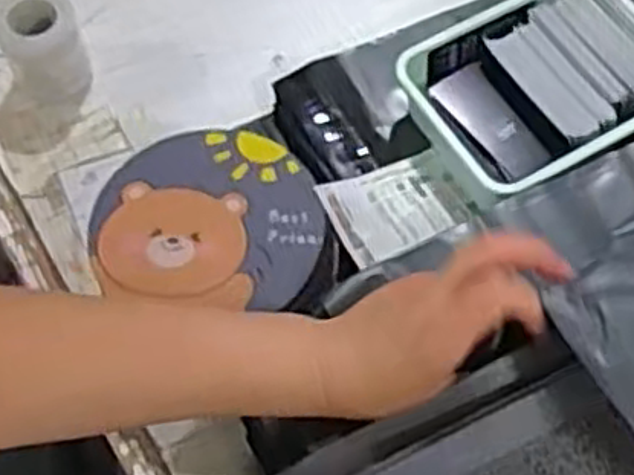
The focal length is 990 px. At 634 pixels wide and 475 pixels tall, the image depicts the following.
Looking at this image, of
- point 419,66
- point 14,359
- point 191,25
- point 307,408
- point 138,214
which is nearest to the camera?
point 14,359

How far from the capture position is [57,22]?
0.669 m

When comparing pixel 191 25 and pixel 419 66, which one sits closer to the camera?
pixel 419 66

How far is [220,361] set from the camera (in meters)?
0.481

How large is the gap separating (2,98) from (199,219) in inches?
8.30

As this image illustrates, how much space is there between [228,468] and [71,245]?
18.4cm

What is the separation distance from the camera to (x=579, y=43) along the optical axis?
65.0 cm

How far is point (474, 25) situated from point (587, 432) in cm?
30.4

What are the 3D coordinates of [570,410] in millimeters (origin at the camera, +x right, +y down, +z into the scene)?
(123, 84, 474)

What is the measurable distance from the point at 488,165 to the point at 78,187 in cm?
26.9

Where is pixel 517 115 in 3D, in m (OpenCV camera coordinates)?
(0.129, -0.079, 0.634)

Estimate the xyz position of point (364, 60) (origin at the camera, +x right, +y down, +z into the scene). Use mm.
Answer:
(33, -122, 688)

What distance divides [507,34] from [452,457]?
306mm

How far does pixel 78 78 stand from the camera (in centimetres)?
70.3

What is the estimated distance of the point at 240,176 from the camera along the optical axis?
59.4cm

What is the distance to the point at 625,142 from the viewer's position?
60.2 centimetres

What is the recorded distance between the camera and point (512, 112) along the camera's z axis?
63.6 cm

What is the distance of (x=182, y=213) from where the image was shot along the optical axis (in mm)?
583

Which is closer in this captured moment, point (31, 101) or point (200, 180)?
point (200, 180)

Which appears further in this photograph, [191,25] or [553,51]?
[191,25]

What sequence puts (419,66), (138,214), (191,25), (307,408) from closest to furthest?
(307,408) → (138,214) → (419,66) → (191,25)

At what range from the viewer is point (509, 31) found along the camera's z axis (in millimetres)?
653

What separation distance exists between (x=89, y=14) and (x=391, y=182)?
279 millimetres
